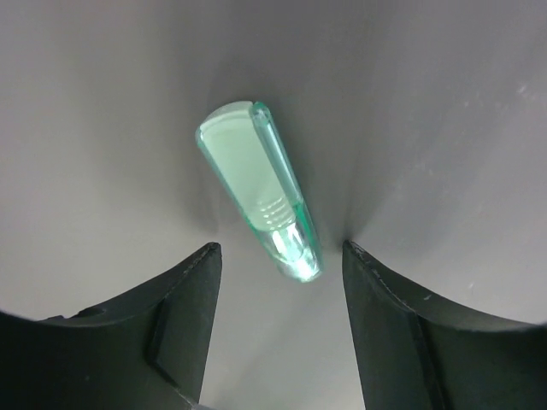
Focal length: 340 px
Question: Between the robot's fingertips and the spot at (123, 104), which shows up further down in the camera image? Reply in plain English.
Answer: In the camera image, the robot's fingertips appear further down.

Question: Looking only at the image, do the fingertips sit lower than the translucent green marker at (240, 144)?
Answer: Yes.

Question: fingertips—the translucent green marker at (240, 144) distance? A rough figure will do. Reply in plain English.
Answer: About 57 mm from the translucent green marker.

